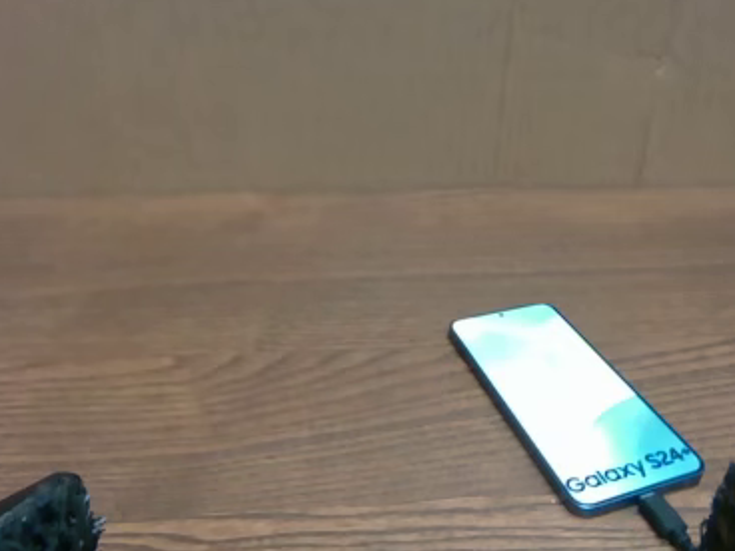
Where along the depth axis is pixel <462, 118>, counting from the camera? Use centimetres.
About 58.4 cm

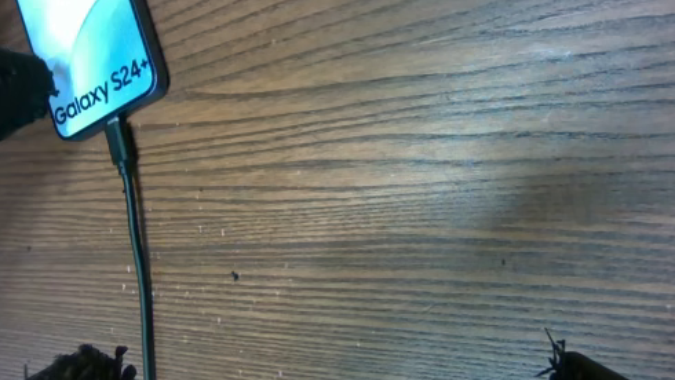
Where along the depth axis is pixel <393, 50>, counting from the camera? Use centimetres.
About 17.1 cm

